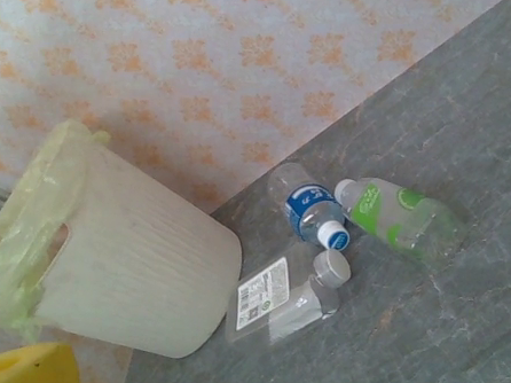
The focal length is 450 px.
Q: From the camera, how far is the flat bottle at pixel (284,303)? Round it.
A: 48 centimeters.
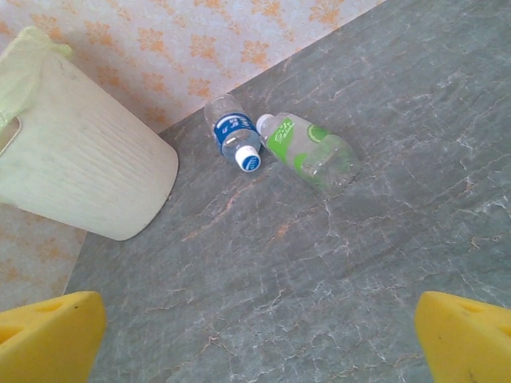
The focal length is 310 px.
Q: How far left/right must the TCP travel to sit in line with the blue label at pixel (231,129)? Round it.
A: Left: 4 centimeters.
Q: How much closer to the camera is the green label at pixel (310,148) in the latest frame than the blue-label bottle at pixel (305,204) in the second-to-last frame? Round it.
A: 19 centimeters.
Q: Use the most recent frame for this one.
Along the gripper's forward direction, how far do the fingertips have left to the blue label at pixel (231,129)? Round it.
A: 36 centimeters.
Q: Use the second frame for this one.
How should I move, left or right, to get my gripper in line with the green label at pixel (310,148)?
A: Right.
